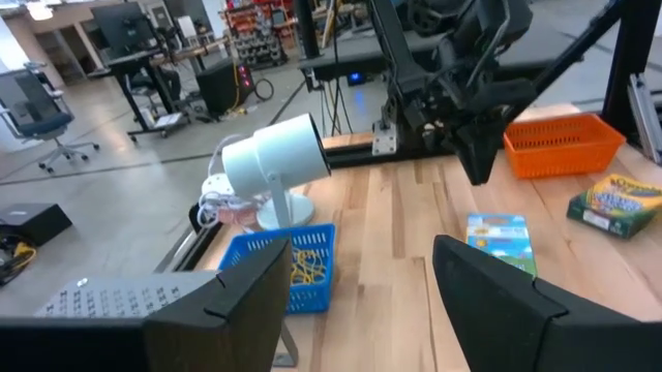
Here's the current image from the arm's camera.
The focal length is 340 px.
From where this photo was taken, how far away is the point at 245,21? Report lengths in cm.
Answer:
~527 cm.
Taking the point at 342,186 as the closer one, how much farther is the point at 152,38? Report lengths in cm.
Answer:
~315 cm.
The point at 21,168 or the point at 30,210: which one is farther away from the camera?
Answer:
The point at 21,168.
